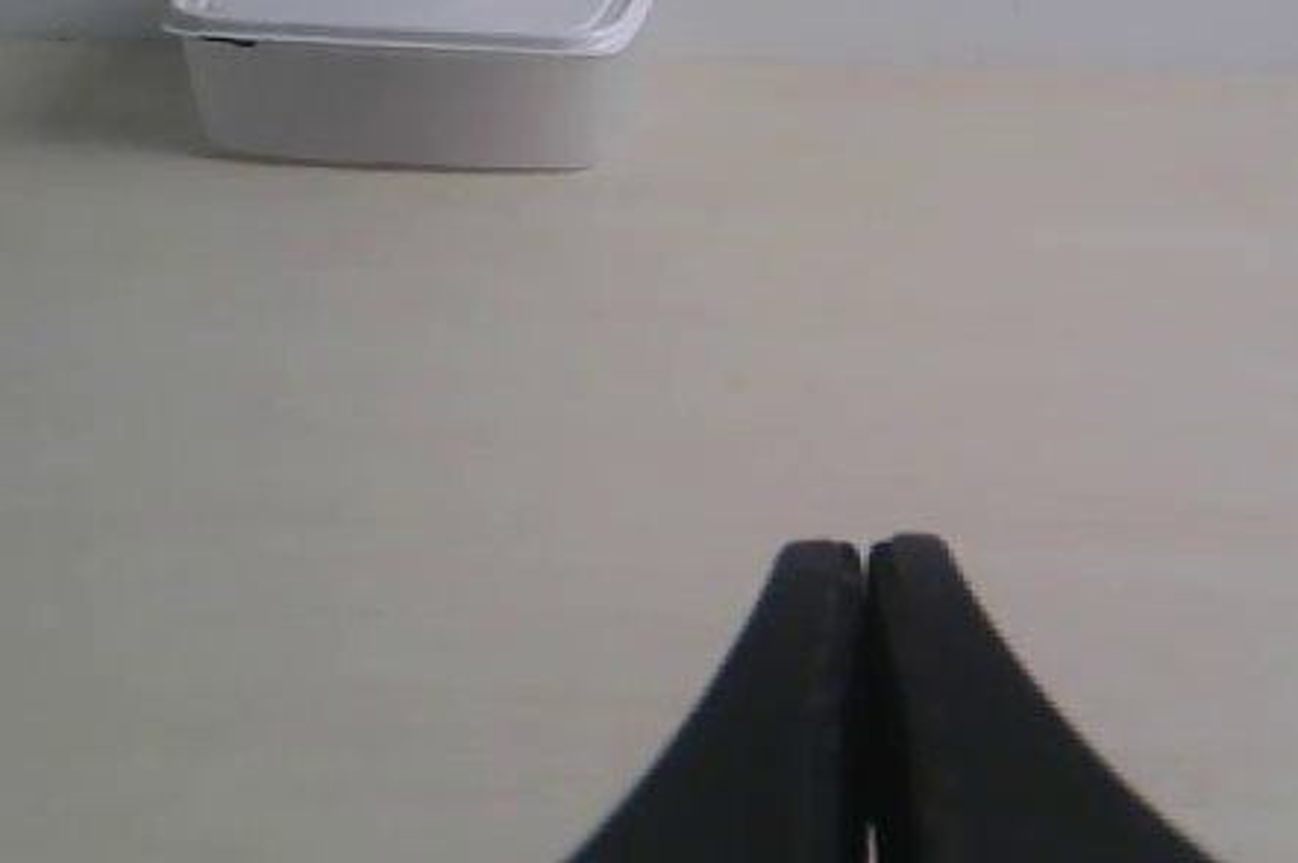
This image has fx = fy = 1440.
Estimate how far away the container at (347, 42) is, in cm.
56.1
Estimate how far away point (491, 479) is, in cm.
43.3
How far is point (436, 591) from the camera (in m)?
0.393
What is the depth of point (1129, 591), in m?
0.402
